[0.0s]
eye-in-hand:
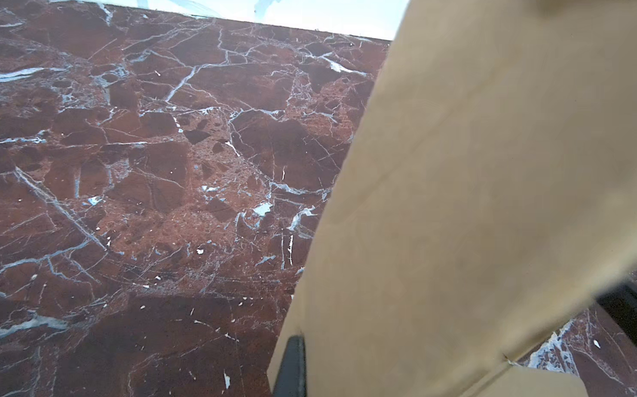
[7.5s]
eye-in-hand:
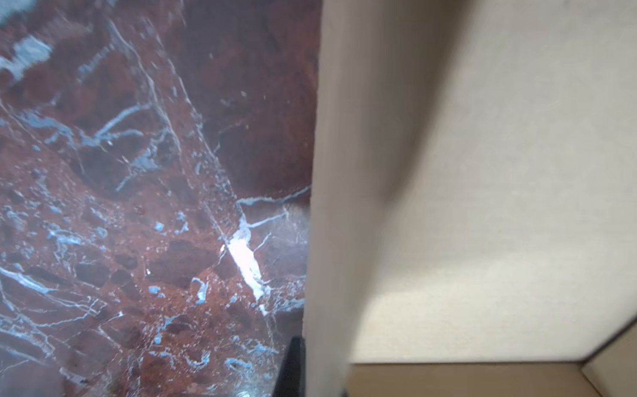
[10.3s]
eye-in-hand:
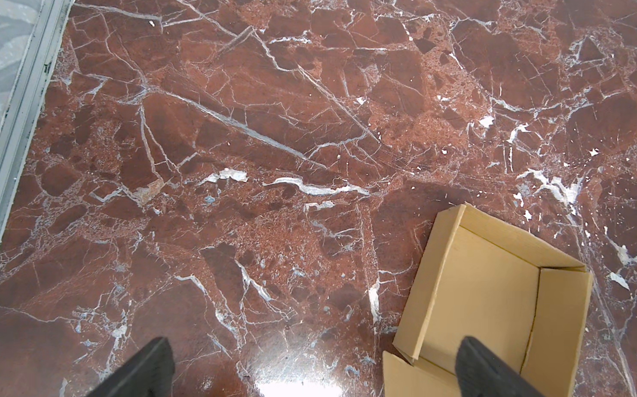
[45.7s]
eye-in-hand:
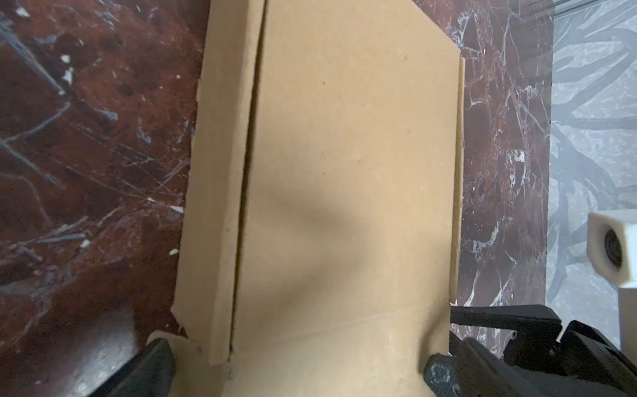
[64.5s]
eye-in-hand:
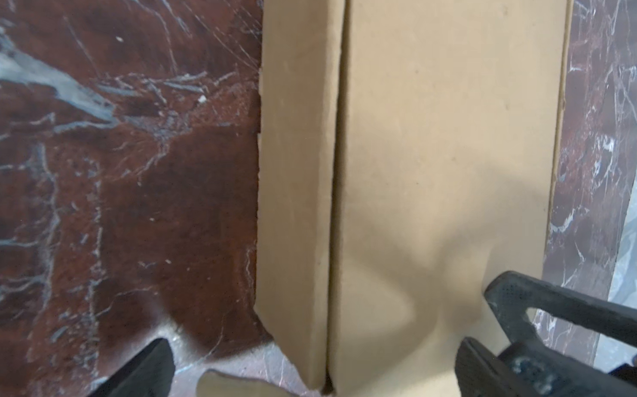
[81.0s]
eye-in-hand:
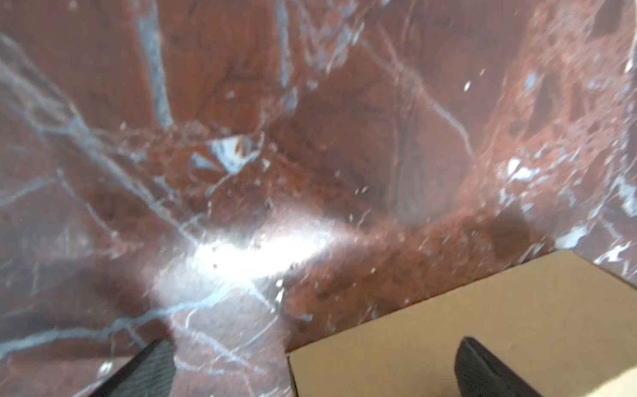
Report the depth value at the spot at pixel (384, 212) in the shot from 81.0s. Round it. The spot at pixel (384, 212) in the shot from 81.0s is at a depth of 11 centimeters.
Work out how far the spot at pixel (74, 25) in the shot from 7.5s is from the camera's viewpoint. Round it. The spot at pixel (74, 25) in the shot from 7.5s lies at roughly 10 centimeters from the camera.
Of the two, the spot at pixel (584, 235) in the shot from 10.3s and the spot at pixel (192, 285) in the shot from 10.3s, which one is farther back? Out of the spot at pixel (584, 235) in the shot from 10.3s and the spot at pixel (192, 285) in the shot from 10.3s, the one further from the camera is the spot at pixel (584, 235) in the shot from 10.3s.
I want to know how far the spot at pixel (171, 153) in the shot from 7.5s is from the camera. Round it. In camera coordinates, the spot at pixel (171, 153) in the shot from 7.5s has a depth of 12 centimeters.
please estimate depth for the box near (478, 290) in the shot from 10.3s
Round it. The range from the camera to the box near (478, 290) in the shot from 10.3s is 34 centimeters.
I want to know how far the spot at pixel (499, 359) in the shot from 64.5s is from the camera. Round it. The distance from the camera to the spot at pixel (499, 359) in the shot from 64.5s is 8 centimeters.
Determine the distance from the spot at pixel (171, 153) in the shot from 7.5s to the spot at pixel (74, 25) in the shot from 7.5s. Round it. The real-world distance between the spot at pixel (171, 153) in the shot from 7.5s and the spot at pixel (74, 25) in the shot from 7.5s is approximately 5 centimeters.
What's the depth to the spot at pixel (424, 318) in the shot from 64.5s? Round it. Relative to the camera, the spot at pixel (424, 318) in the shot from 64.5s sits at a depth of 11 centimeters.
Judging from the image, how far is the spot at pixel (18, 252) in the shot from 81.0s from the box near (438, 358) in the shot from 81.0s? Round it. The straight-line distance between the spot at pixel (18, 252) in the shot from 81.0s and the box near (438, 358) in the shot from 81.0s is 13 centimeters.
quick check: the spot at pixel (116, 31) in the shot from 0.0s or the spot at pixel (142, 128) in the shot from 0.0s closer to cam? The spot at pixel (116, 31) in the shot from 0.0s and the spot at pixel (142, 128) in the shot from 0.0s differ in depth, and the closer of them is the spot at pixel (142, 128) in the shot from 0.0s.
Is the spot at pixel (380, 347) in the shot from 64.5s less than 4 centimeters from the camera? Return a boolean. False
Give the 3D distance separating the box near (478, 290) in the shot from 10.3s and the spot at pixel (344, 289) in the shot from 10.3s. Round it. In the real scene, the box near (478, 290) in the shot from 10.3s and the spot at pixel (344, 289) in the shot from 10.3s are separated by 16 centimeters, point to point.
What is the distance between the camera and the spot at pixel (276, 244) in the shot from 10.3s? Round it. The spot at pixel (276, 244) in the shot from 10.3s appears at a camera distance of 32 centimeters.
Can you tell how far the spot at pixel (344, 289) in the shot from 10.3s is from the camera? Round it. The spot at pixel (344, 289) in the shot from 10.3s has a depth from the camera of 32 centimeters.
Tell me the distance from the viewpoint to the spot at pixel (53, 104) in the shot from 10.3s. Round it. The distance between the lens and the spot at pixel (53, 104) in the shot from 10.3s is 32 centimeters.
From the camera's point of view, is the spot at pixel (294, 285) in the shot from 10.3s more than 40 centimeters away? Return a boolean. False
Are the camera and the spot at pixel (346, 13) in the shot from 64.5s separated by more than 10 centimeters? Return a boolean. False
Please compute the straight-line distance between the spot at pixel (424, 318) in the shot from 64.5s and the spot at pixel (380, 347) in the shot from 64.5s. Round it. distance from the spot at pixel (424, 318) in the shot from 64.5s to the spot at pixel (380, 347) in the shot from 64.5s is roughly 2 centimeters
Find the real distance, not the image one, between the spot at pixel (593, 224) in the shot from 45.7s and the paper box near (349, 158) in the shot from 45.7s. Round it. The vector from the spot at pixel (593, 224) in the shot from 45.7s to the paper box near (349, 158) in the shot from 45.7s has a length of 14 centimeters.
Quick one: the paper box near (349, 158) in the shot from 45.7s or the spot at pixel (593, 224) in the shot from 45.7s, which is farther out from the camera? Of the pair the spot at pixel (593, 224) in the shot from 45.7s and the paper box near (349, 158) in the shot from 45.7s, the one farther out is the spot at pixel (593, 224) in the shot from 45.7s.
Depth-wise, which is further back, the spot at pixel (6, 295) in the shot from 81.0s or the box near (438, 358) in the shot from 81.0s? Of the pair the spot at pixel (6, 295) in the shot from 81.0s and the box near (438, 358) in the shot from 81.0s, the one farther out is the box near (438, 358) in the shot from 81.0s.
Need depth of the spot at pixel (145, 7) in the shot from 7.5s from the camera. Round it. In camera coordinates, the spot at pixel (145, 7) in the shot from 7.5s has a depth of 10 centimeters.
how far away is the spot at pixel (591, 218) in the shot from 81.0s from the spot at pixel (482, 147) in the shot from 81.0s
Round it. The distance of the spot at pixel (482, 147) in the shot from 81.0s from the spot at pixel (591, 218) in the shot from 81.0s is about 9 centimeters.
